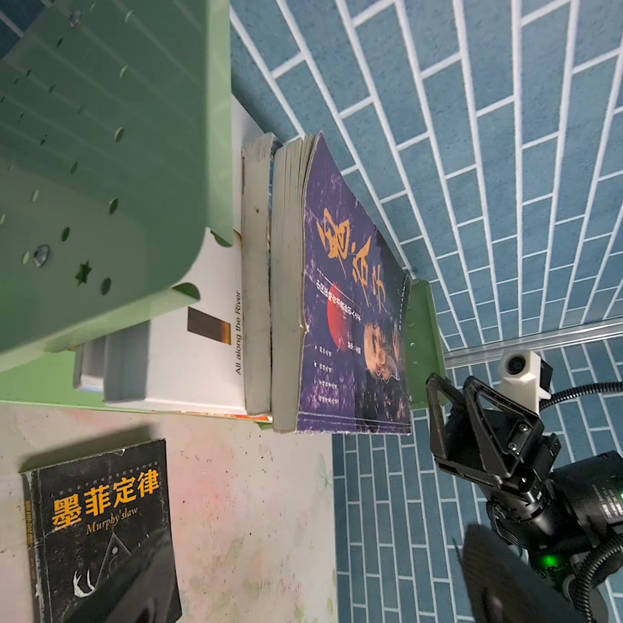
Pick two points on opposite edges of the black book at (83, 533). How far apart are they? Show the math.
Actual span: about 15.1 cm
Opposite edges: (27, 539), (169, 525)
Apparent span = sqrt((169 - 27)^2 + (539 - 525)^2) = 143 px
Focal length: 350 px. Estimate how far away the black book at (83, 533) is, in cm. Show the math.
Depth = focal length * actual span / apparent span = 350 * 15.1 / 143 = 37.0 cm
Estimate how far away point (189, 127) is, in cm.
11.6
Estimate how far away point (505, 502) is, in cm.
29.3
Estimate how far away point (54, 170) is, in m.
0.158
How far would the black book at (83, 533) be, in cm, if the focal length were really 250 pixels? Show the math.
Depth = focal length * actual span / apparent span = 250 * 15.1 / 143 = 26.4 cm
